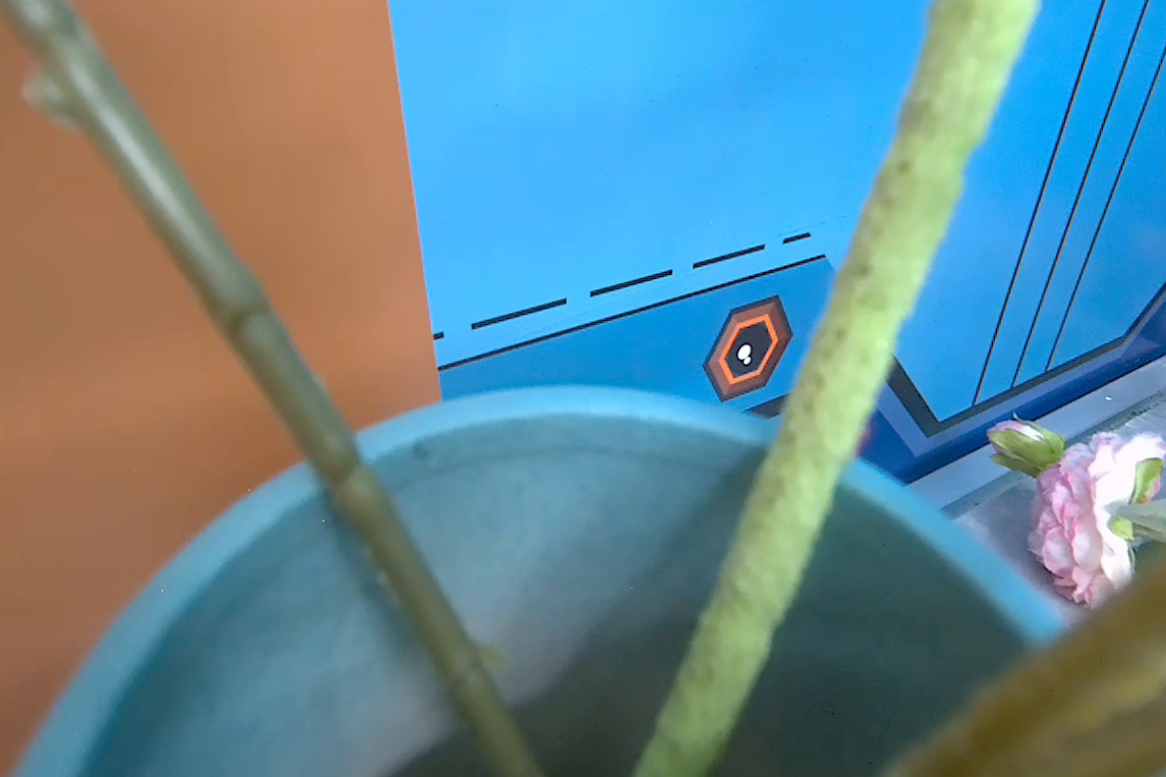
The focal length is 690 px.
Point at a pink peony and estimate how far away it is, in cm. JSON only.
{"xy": [1086, 484], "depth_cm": 30.0}
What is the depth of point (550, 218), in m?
0.222
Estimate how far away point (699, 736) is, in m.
0.075
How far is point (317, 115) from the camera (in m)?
0.175
